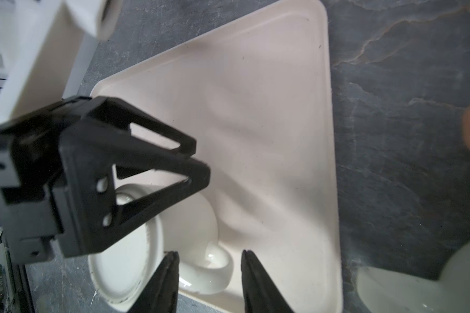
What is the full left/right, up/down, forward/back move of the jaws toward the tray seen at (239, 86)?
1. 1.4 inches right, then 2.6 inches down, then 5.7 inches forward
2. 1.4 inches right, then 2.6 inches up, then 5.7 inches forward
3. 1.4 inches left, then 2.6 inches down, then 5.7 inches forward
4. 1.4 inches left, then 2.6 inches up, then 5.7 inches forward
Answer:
2
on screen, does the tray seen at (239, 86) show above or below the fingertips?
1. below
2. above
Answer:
2
